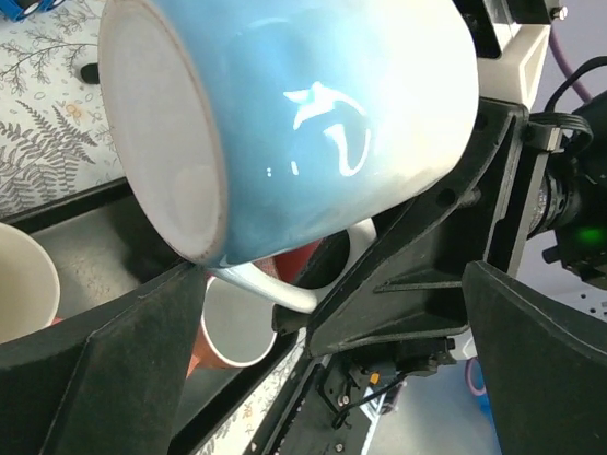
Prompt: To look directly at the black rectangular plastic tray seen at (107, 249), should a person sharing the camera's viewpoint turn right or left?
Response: left

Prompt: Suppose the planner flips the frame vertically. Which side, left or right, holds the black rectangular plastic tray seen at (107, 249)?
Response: left

